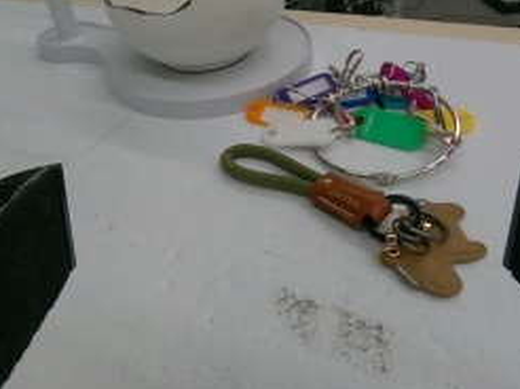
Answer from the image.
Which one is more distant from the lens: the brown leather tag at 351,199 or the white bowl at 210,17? the white bowl
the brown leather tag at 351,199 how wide 2.0 cm
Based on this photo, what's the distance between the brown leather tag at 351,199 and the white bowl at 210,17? 14.8 cm
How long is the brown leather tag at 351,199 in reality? 3.9 cm
